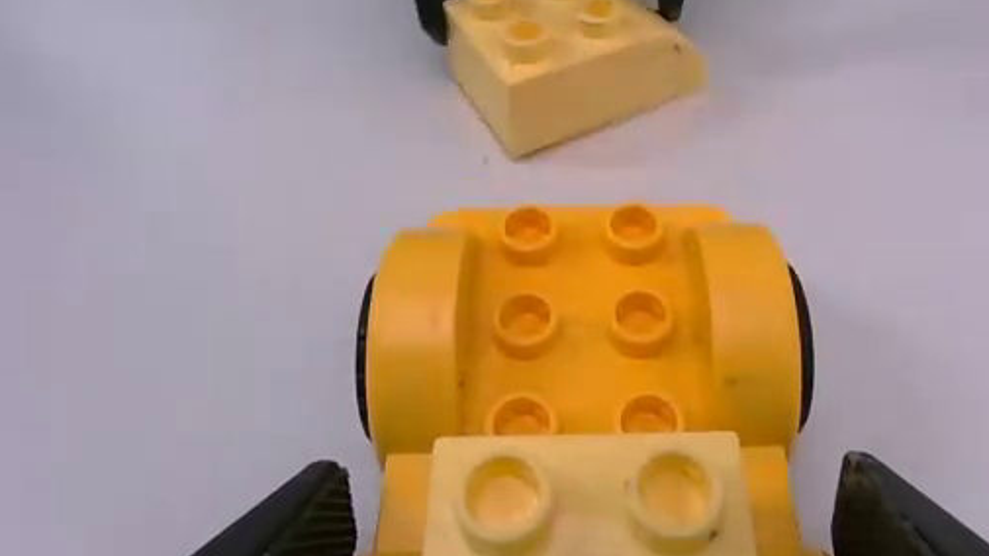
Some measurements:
(1) What side-to-side motion aligns the claw with the studded yellow block seen at 555,55 in m? Tell me briefly.
Solution: From here, 0.007 m to the left.
(2) My hand camera: how far up or down to the studded yellow block seen at 555,55 from my aim in m? Answer in a sentence.
Solution: It's 0.036 m up.
